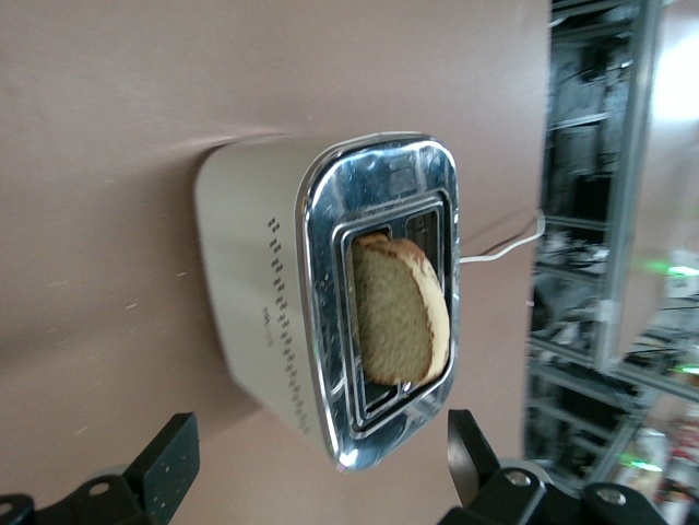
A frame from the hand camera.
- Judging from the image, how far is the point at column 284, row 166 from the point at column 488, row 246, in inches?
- 21.3 inches
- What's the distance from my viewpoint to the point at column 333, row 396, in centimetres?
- 28.3 centimetres
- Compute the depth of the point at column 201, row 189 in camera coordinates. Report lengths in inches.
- 13.6 inches
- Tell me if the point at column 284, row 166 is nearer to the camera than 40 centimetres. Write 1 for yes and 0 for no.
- 1
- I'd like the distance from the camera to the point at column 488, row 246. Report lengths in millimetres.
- 724 millimetres
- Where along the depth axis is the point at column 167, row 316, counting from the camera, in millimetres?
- 378 millimetres
